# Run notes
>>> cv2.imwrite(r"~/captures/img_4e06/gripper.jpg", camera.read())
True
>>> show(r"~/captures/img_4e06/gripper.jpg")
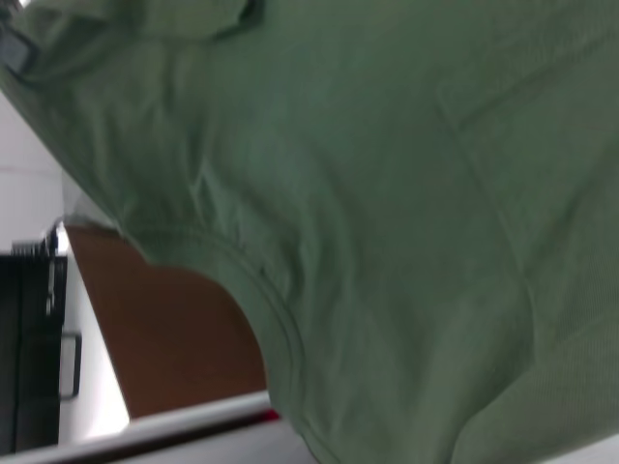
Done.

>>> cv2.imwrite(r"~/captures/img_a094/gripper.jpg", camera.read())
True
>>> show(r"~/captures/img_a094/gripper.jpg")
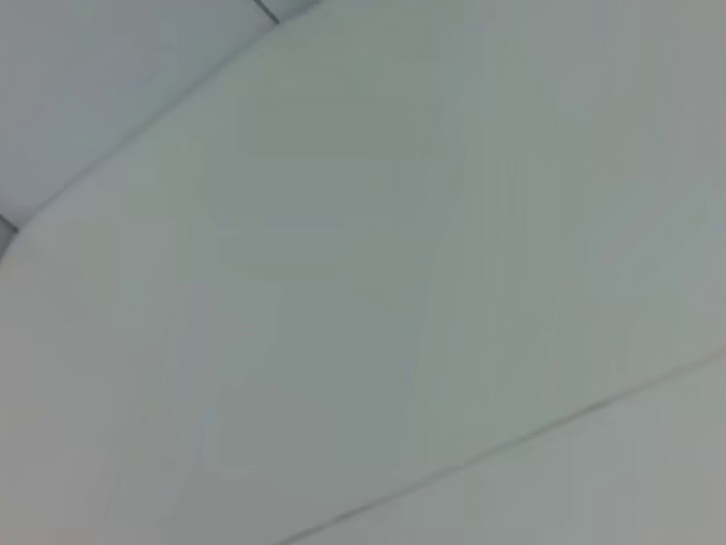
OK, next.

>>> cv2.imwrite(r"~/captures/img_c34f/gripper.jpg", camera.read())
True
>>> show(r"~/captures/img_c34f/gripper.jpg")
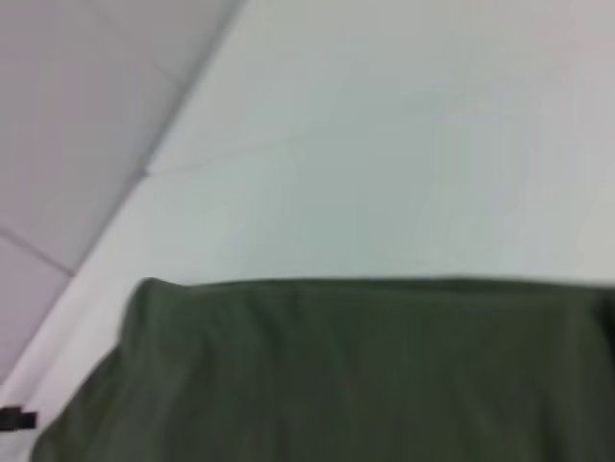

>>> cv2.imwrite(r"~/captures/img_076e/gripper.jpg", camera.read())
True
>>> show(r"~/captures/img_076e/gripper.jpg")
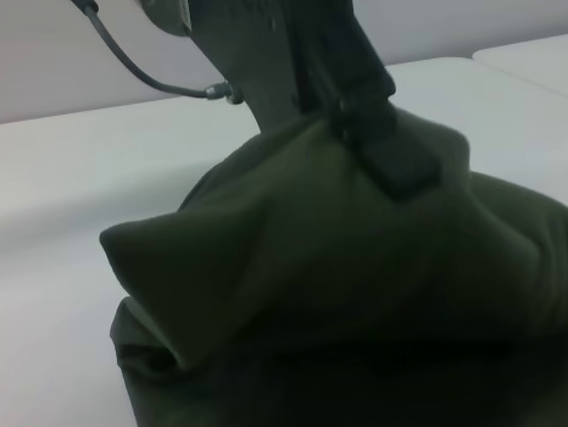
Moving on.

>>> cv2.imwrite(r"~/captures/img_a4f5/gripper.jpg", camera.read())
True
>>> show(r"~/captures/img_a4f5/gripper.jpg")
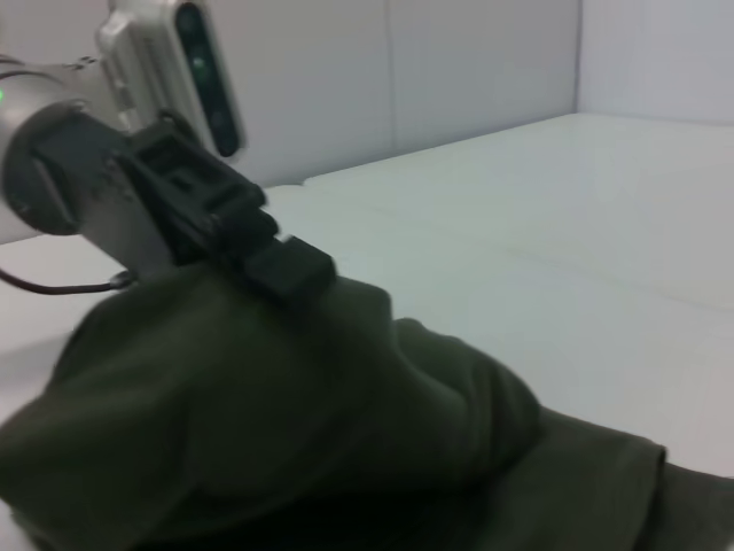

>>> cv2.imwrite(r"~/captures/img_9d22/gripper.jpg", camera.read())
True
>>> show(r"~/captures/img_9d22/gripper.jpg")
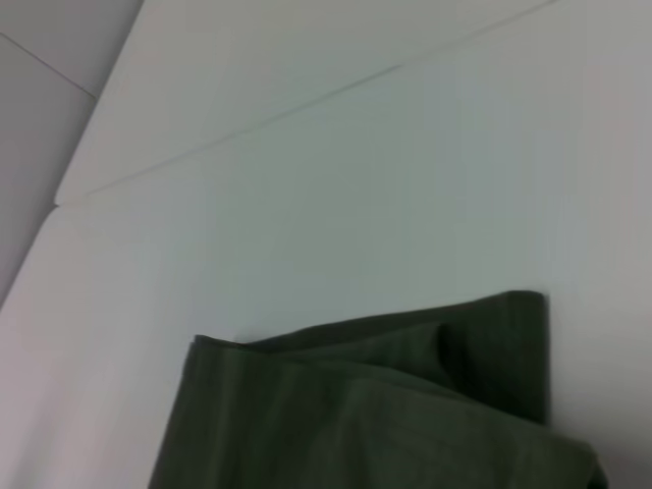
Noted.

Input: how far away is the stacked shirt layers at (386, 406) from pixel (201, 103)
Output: about 466 mm
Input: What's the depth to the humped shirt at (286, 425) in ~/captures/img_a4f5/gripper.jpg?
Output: about 263 mm
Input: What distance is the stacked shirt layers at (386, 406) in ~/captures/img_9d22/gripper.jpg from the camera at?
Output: about 280 mm
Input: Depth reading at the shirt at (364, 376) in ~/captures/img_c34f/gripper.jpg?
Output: about 383 mm
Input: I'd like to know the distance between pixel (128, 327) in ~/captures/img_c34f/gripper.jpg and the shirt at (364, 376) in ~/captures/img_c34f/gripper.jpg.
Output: about 370 mm
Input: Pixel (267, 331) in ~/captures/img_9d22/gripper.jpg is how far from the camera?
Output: about 391 mm
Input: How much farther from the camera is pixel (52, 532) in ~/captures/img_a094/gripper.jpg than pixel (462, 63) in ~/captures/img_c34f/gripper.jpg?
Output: 136 mm
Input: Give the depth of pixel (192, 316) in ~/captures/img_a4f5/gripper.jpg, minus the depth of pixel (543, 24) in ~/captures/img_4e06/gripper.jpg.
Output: 55 mm
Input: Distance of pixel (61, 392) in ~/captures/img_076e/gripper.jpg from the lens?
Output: about 363 mm
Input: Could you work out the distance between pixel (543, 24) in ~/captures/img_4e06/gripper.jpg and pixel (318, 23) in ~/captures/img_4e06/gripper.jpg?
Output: about 117 mm
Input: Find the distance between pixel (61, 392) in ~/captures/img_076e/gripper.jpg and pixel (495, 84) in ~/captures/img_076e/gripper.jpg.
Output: about 549 mm
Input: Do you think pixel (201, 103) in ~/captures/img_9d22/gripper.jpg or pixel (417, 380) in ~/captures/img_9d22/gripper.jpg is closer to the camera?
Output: pixel (417, 380) in ~/captures/img_9d22/gripper.jpg
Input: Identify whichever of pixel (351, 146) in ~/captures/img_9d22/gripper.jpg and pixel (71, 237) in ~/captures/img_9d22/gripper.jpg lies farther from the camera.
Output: pixel (71, 237) in ~/captures/img_9d22/gripper.jpg
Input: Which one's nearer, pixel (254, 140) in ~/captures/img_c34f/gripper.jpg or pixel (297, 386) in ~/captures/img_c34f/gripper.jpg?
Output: pixel (297, 386) in ~/captures/img_c34f/gripper.jpg
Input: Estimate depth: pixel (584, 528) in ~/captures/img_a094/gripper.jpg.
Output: about 366 mm
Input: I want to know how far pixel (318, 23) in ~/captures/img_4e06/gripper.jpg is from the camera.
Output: about 294 mm
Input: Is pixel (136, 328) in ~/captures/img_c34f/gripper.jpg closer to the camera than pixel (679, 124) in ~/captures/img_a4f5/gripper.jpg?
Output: yes
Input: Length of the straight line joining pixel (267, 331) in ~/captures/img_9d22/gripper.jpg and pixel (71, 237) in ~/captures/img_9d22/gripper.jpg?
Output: about 451 mm
